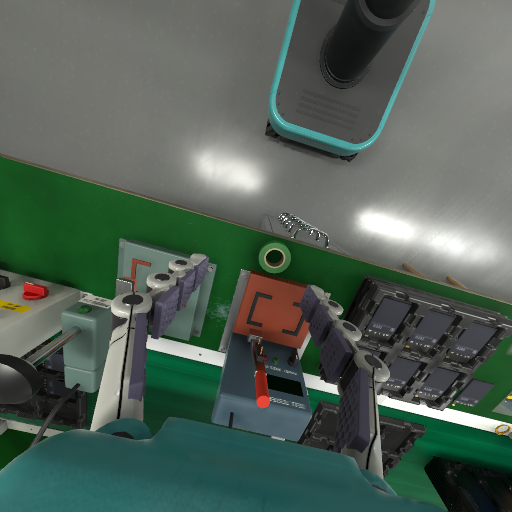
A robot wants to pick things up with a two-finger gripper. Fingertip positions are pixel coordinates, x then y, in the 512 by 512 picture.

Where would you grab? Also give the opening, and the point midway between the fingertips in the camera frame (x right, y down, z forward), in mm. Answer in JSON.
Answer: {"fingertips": [[254, 259], [294, 251]], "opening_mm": 83, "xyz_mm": [37, -1, 370]}

